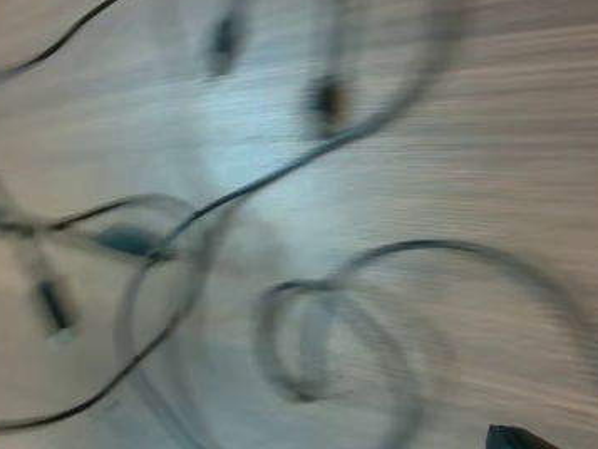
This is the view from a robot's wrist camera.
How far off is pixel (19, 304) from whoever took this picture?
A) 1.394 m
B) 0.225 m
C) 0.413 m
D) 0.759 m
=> C) 0.413 m
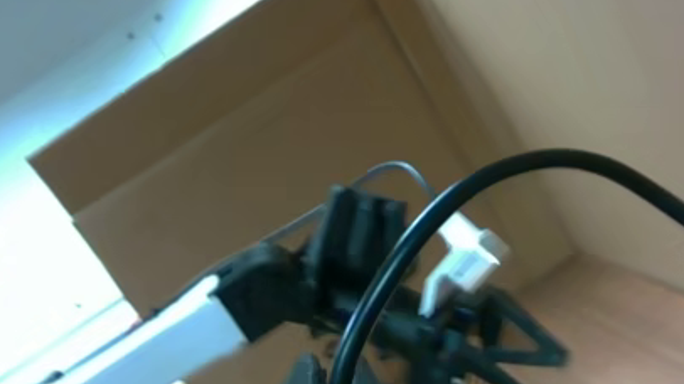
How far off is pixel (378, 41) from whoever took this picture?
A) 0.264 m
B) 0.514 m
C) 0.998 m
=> C) 0.998 m
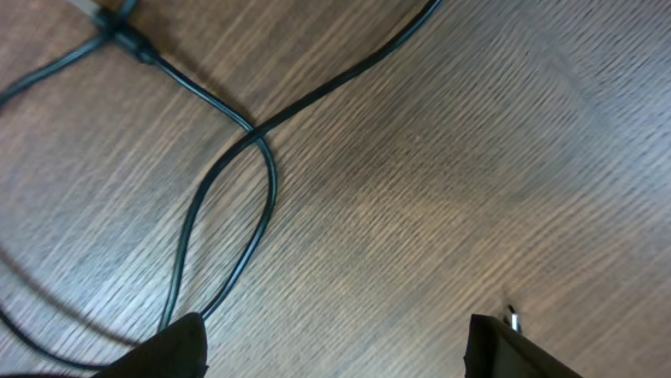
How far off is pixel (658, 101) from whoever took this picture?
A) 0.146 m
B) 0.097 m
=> A) 0.146 m
